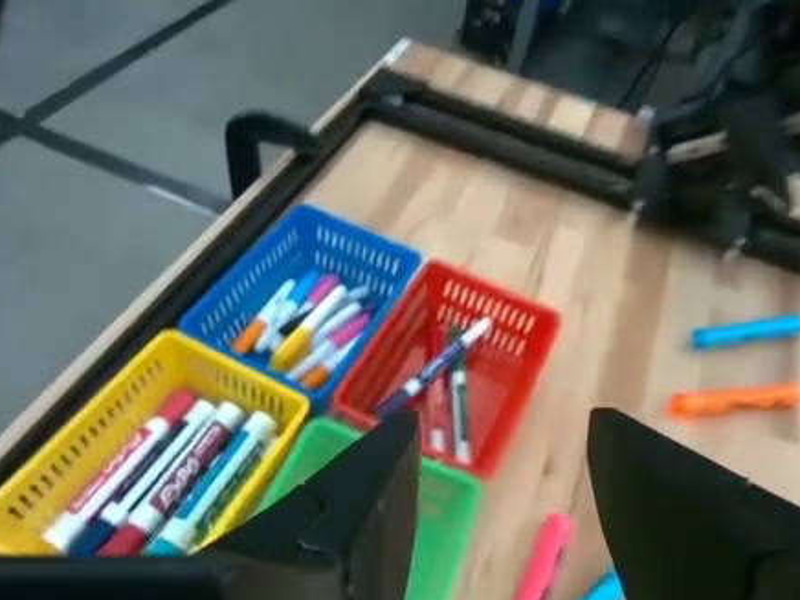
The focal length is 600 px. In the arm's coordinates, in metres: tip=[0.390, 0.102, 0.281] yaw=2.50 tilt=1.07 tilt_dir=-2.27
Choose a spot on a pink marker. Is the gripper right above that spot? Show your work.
Pink marker: at (538, 571)
Where the gripper would land: below the image
Gap right in the image ~ 0.068 m
Gap up in the image ~ 0.076 m
Image right, in the arm's axes = (cos(yaw), sin(yaw)) = (cos(2.50), sin(2.50)) = (-0.801, 0.598)
Image up, in the arm's axes = (-sin(yaw), cos(yaw)) = (-0.598, -0.801)
Move = gap right * image right + gap up * image up = 0.068 * (-0.801, 0.598) + 0.076 * (-0.598, -0.801) = (-0.100, -0.020) m
Target = tip + move = (0.390, 0.102) + (-0.100, -0.020) = (0.290, 0.082) m
Length of the move = sqrt((-0.100)**2 + (-0.020)**2) = 0.102 m
Lined up (within 0.02 m)? 0.102 >= 0.02, so no
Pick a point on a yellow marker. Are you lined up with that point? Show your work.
Yellow marker: at (298, 342)
Where the gripper would land: below the image
Gap right in the image ~ -0.102 m
Gap up in the image ~ 0.222 m
Image right, in the arm's axes = (cos(yaw), sin(yaw)) = (cos(2.50), sin(2.50)) = (-0.801, 0.598)
Image up, in the arm's axes = (-sin(yaw), cos(yaw)) = (-0.598, -0.801)
Move = gap right * image right + gap up * image up = -0.102 * (-0.801, 0.598) + 0.222 * (-0.598, -0.801) = (-0.051, -0.239) m
Target = tip + move = (0.390, 0.102) + (-0.051, -0.239) = (0.339, -0.137) m
Length of the move = sqrt((-0.051)**2 + (-0.239)**2) = 0.244 m
Lined up (within 0.02 m)? 0.244 >= 0.02, so no
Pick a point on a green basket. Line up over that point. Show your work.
Green basket: at (448, 488)
Where the gripper would land: below the image
Gap right in the image ~ 0.009 m
Gap up in the image ~ 0.112 m
Image right, in the arm's axes = (cos(yaw), sin(yaw)) = (cos(2.50), sin(2.50)) = (-0.801, 0.598)
Image up, in the arm's axes = (-sin(yaw), cos(yaw)) = (-0.598, -0.801)
Move = gap right * image right + gap up * image up = 0.009 * (-0.801, 0.598) + 0.112 * (-0.598, -0.801) = (-0.074, -0.084) m
Target = tip + move = (0.390, 0.102) + (-0.074, -0.084) = (0.316, 0.018) m
Length of the move = sqrt((-0.074)**2 + (-0.084)**2) = 0.112 m
Already lined up (within 0.02 m)? 0.112 >= 0.02, so no
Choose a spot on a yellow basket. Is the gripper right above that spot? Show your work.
Yellow basket: at (177, 364)
Where the gripper would land: below the image
Gap right in the image ~ -0.177 m
Gap up in the image ~ 0.190 m
Image right, in the arm's axes = (cos(yaw), sin(yaw)) = (cos(2.50), sin(2.50)) = (-0.801, 0.598)
Image up, in the arm's axes = (-sin(yaw), cos(yaw)) = (-0.598, -0.801)
Move = gap right * image right + gap up * image up = -0.177 * (-0.801, 0.598) + 0.190 * (-0.598, -0.801) = (0.028, -0.258) m
Target = tip + move = (0.390, 0.102) + (0.028, -0.258) = (0.418, -0.156) m
Length of the move = sqrt(0.028**2 + (-0.258)**2) = 0.260 m
Lined up (within 0.02 m)? 0.260 >= 0.02, so no
